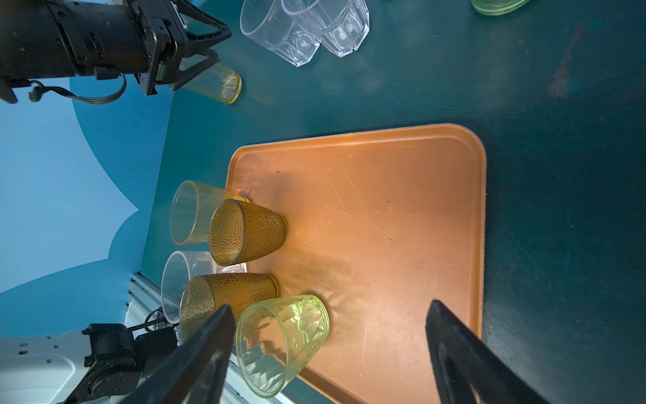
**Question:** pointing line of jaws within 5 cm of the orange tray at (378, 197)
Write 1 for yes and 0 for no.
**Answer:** 0

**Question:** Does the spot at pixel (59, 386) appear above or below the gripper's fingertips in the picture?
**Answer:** In the picture, the spot at pixel (59, 386) is below the gripper's fingertips.

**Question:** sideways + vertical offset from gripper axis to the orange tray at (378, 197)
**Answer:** The sideways and vertical offset from the gripper's axis to the orange tray at (378, 197) is 62 mm right and 37 mm down.

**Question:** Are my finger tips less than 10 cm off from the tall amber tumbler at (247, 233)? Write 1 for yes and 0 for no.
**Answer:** 0

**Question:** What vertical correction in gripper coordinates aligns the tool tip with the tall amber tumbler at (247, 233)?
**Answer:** For the arm to point straight at the tall amber tumbler at (247, 233), its up/down shift in gripper coordinates is 71 mm down.

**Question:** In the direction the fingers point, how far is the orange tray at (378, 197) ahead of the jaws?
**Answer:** The along-axis distance from the fingertips to the orange tray at (378, 197) works out to 158 mm.

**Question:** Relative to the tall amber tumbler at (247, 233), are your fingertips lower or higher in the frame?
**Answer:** In the frame, the fingertips appear lower than the tall amber tumbler at (247, 233).

